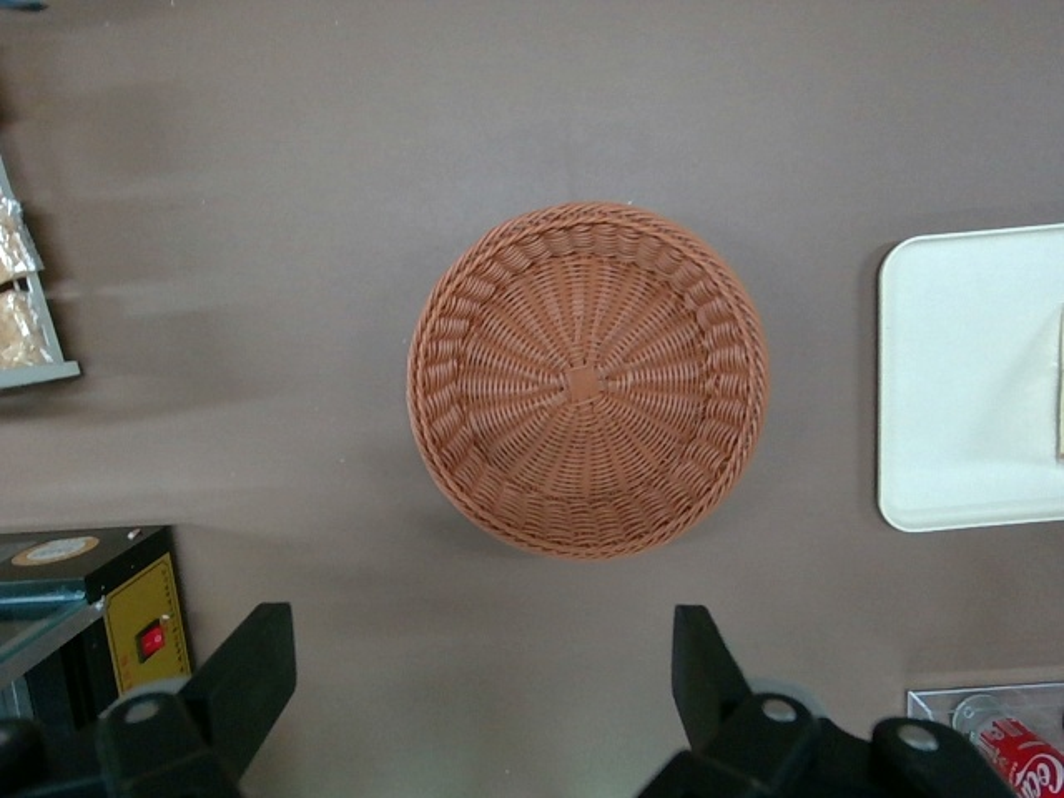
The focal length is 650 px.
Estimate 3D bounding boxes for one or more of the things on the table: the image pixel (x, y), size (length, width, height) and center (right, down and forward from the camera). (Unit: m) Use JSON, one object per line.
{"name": "round wicker basket", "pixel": [586, 379], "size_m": [0.283, 0.280, 0.056], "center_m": [0.046, -0.013, 0.549]}

